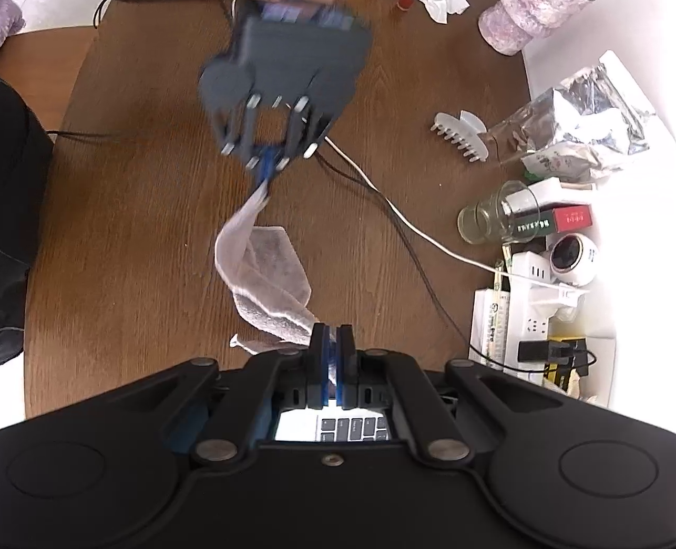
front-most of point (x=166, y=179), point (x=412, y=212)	point (x=166, y=179)
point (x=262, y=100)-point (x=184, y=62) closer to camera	point (x=262, y=100)
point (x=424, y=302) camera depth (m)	0.536
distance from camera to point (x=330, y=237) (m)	0.503
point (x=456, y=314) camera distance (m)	0.548
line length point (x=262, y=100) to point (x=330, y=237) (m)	0.268
